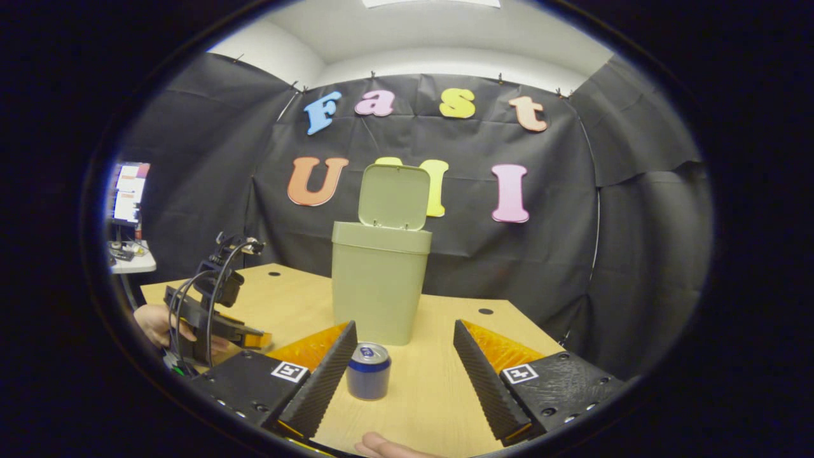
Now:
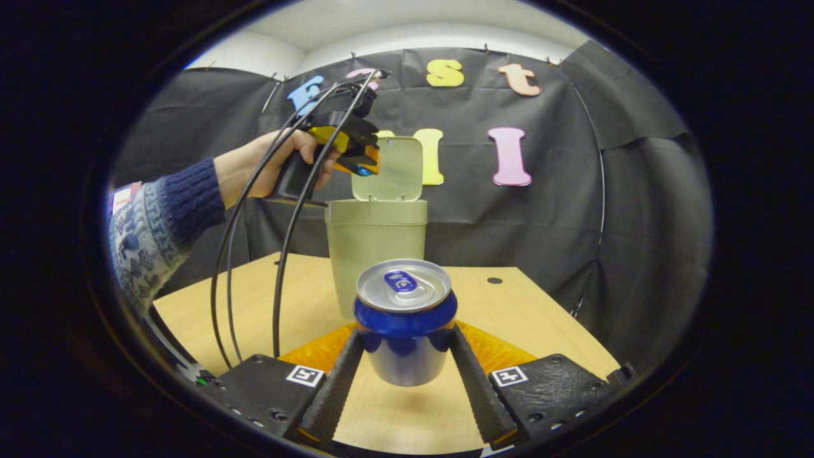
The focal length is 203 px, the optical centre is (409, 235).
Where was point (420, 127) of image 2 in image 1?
[427, 157]
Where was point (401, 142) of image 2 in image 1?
[410, 171]
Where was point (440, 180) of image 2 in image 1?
[441, 213]
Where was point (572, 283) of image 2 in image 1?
[560, 316]
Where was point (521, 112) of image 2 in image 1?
[525, 148]
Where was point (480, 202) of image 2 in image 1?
[478, 237]
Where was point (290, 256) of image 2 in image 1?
[285, 269]
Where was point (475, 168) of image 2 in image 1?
[475, 203]
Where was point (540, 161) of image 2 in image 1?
[539, 198]
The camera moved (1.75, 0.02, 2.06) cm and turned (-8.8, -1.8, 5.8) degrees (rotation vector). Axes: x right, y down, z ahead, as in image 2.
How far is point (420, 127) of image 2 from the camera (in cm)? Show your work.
In image 1: (427, 157)
Lens distortion: too large to triangulate
Estimated depth ≈ 80.3 cm
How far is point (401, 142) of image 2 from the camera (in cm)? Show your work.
In image 1: (410, 171)
Lens distortion: too large to triangulate
Estimated depth ≈ 48.9 cm
